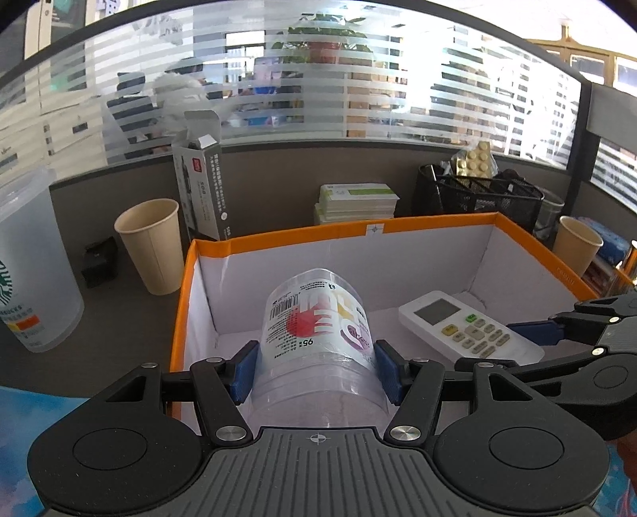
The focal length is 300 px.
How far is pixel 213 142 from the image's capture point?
0.279m

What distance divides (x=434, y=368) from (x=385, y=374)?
0.075 ft

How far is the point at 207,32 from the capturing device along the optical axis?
24.7cm

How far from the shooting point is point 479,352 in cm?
18.7

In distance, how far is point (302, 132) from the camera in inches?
13.78

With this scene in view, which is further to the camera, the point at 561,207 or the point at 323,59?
the point at 561,207

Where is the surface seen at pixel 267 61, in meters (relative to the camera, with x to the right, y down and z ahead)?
(-0.063, -0.256, 0.287)

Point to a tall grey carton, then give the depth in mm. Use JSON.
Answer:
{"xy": [203, 191], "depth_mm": 303}

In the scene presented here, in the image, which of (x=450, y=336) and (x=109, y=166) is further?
(x=109, y=166)

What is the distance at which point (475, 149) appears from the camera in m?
0.382

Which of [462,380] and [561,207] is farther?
[561,207]

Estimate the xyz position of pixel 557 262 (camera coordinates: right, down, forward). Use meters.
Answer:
(0.203, -0.011, 0.195)

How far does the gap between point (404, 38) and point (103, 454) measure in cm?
44.9

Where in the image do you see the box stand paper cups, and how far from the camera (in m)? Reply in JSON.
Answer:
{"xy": [149, 245], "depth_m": 0.263}

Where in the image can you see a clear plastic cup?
(319,330)

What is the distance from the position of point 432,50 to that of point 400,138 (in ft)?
0.468

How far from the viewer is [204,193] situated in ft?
1.001

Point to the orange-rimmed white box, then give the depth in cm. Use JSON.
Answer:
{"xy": [279, 239], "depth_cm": 21.5}

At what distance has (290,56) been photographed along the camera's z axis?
0.287 m

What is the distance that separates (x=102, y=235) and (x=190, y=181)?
0.192 m

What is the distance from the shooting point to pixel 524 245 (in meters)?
0.230
